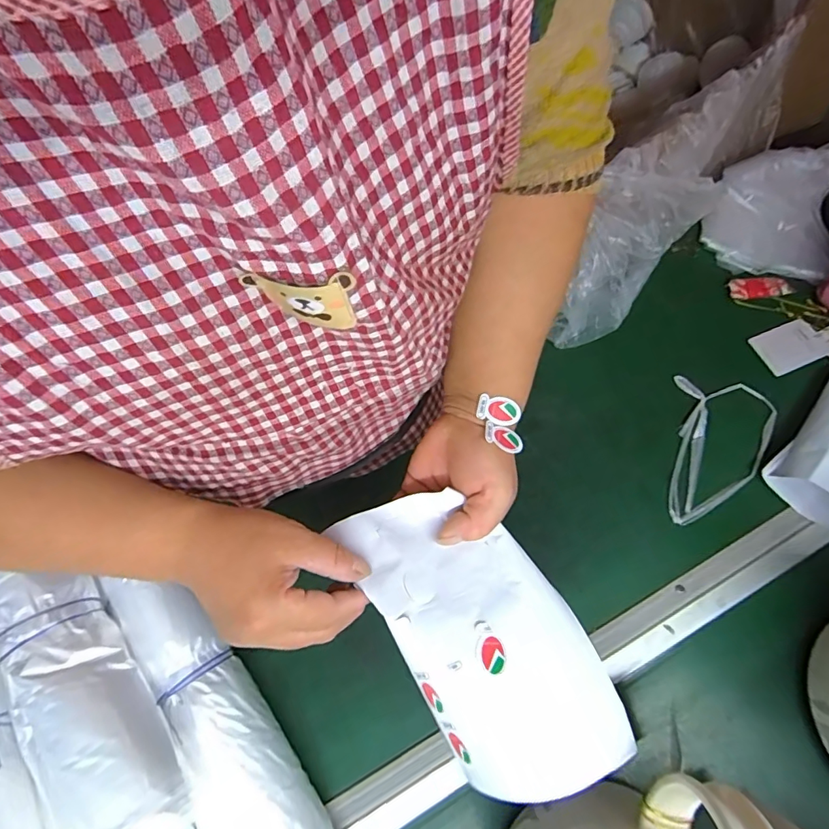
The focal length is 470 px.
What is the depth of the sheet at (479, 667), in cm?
29.9
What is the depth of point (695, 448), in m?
0.468
